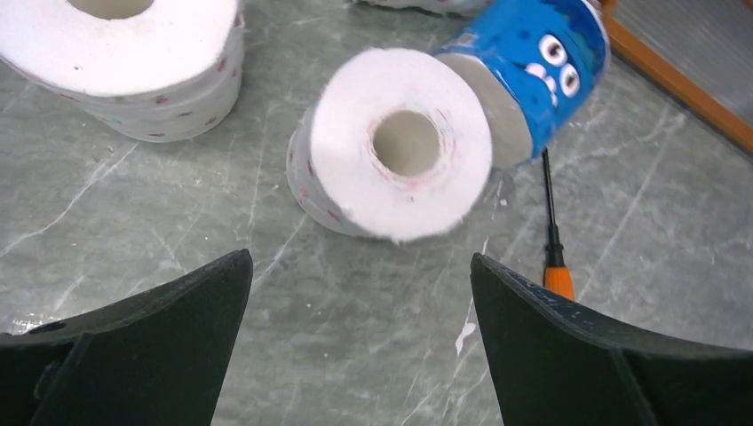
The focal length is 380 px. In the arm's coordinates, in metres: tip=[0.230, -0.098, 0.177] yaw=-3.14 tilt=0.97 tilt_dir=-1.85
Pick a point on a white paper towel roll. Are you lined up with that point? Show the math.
White paper towel roll: at (391, 148)
Where the gripper would land if lowered vertically: (289, 242)
Error right in the image ~ 0.039 m
Error up in the image ~ 0.058 m
Image right, in the arm's axes = (cos(yaw), sin(yaw)) = (cos(-3.14), sin(-3.14)) = (-1.000, -0.002)
Image up, in the arm's axes = (-sin(yaw), cos(yaw)) = (0.002, -1.000)
Move = error right * image right + error up * image up = 0.039 * (-1.000, -0.002) + 0.058 * (0.002, -1.000) = (-0.039, -0.058) m
Target = tip + move = (0.230, -0.098) + (-0.039, -0.058) = (0.191, -0.156) m
Distance to move = sqrt((-0.039)**2 + (-0.058)**2) = 0.070 m
Lined up (within 0.02 m)? 0.070 >= 0.02, so no
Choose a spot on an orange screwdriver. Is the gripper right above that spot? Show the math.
Orange screwdriver: at (558, 281)
Where the gripper would land if lowered vertically: (289, 242)
Error right in the image ~ 0.256 m
Error up in the image ~ -0.038 m
Image right, in the arm's axes = (cos(yaw), sin(yaw)) = (cos(-3.14), sin(-3.14)) = (-1.000, -0.002)
Image up, in the arm's axes = (-sin(yaw), cos(yaw)) = (0.002, -1.000)
Move = error right * image right + error up * image up = 0.256 * (-1.000, -0.002) + (-0.038) * (0.002, -1.000) = (-0.256, 0.037) m
Target = tip + move = (0.230, -0.098) + (-0.256, 0.037) = (-0.026, -0.061) m
Distance to move = sqrt((-0.256)**2 + 0.037**2) = 0.259 m
Lined up (within 0.02 m)? 0.259 >= 0.02, so no
